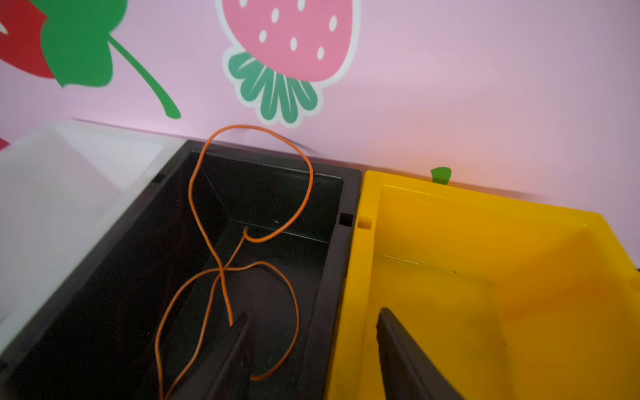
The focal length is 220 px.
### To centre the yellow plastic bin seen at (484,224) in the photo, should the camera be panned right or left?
Right.

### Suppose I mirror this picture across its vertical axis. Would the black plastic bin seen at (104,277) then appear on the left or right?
Right.

